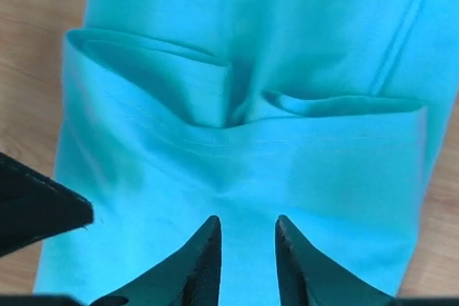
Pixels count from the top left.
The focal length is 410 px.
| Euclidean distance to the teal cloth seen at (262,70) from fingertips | 10 cm |
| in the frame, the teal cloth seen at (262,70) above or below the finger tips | above |
